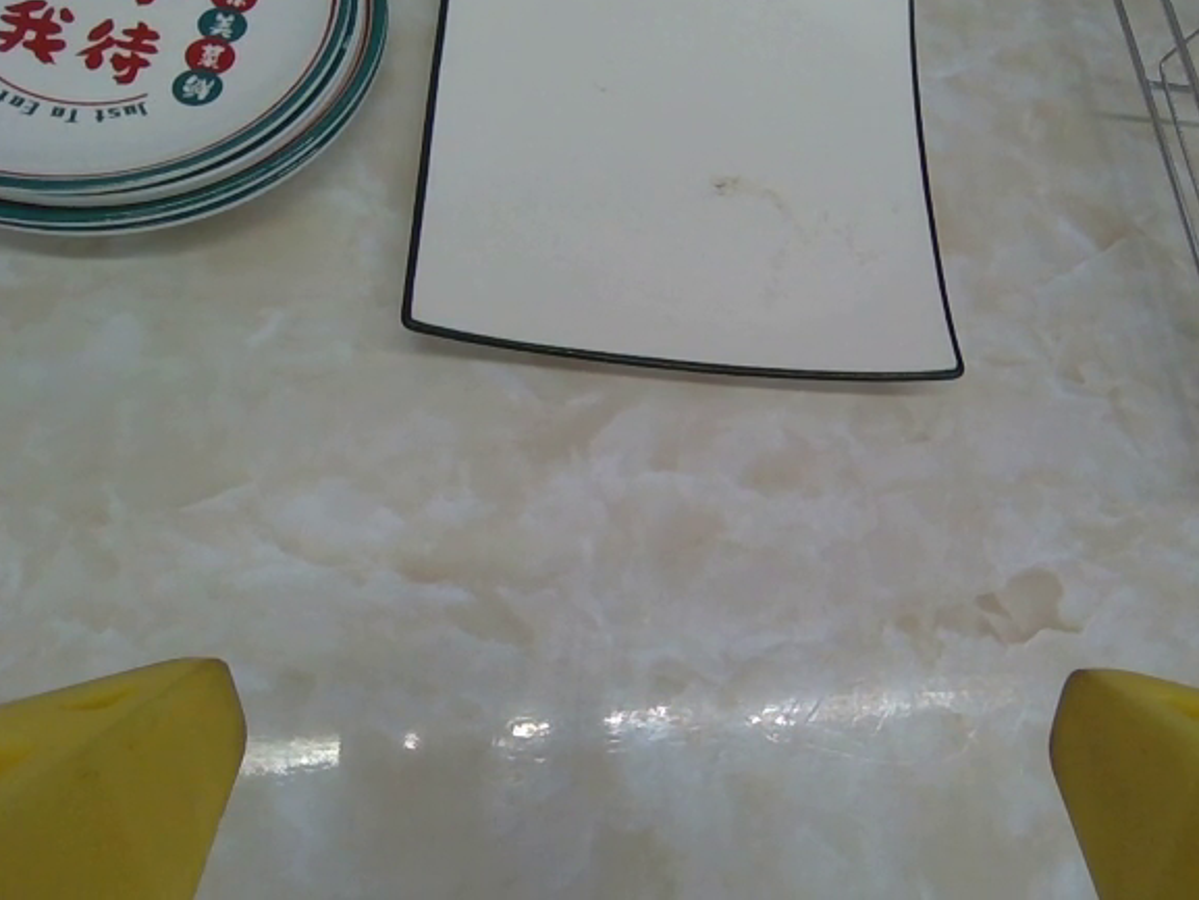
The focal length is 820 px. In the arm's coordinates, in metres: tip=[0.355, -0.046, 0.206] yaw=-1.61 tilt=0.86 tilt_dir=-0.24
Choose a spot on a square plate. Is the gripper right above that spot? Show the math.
Square plate: at (676, 177)
Going straight down, the gripper lands at: (509, 726)
Offset right in the picture ≈ 0.055 m
Offset up in the picture ≈ 0.221 m
Picture right, in the arm's axes = (cos(yaw), sin(yaw)) = (cos(-1.61), sin(-1.61)) = (-0.039, -0.999)
Picture up, in the arm's axes = (-sin(yaw), cos(yaw)) = (0.999, -0.039)
Move = offset right × picture right + offset up × picture up = 0.055 × (-0.039, -0.999) + 0.221 × (0.999, -0.039) = (0.219, -0.064) m
New position = tip + move = (0.355, -0.046) + (0.219, -0.064) = (0.574, -0.110) m
Length of the move = √(0.219² + (-0.064)²) = 0.228 m
Lined up (within 0.02 m)? 0.228 ≥ 0.02, so no
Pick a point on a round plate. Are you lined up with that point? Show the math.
Round plate: at (152, 38)
Going straight down, the gripper lands at: (509, 726)
Offset right in the picture ≈ -0.147 m
Offset up in the picture ≈ 0.227 m
Picture right, in the arm's axes = (cos(yaw), sin(yaw)) = (cos(-1.61), sin(-1.61)) = (-0.039, -0.999)
Picture up, in the arm's axes = (-sin(yaw), cos(yaw)) = (0.999, -0.039)
Move = offset right × picture right + offset up × picture up = -0.147 × (-0.039, -0.999) + 0.227 × (0.999, -0.039) = (0.233, 0.138) m
New position = tip + move = (0.355, -0.046) + (0.233, 0.138) = (0.588, 0.092) m
Length of the move = √(0.233² + 0.138²) = 0.271 m
Lined up (within 0.02 m)? 0.271 ≥ 0.02, so no
